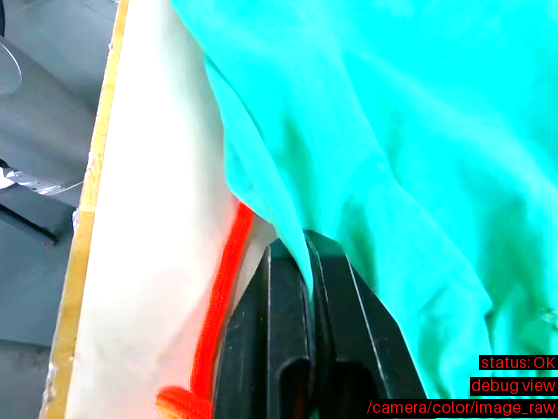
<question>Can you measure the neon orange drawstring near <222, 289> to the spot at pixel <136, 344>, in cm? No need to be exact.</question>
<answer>3</answer>
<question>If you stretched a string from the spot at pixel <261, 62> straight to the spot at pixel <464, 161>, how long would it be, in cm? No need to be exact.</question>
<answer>7</answer>
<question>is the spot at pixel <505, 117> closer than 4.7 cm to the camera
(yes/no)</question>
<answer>No</answer>
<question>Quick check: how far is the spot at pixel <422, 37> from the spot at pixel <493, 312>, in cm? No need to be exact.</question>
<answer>9</answer>
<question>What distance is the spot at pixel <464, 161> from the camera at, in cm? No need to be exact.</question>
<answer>10</answer>
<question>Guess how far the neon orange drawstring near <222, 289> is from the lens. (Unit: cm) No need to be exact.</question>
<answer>10</answer>
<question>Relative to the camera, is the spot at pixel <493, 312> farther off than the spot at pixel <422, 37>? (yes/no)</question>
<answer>No</answer>
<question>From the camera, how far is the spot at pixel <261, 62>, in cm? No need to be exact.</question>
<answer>9</answer>
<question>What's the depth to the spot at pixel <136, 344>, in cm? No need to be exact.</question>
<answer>10</answer>
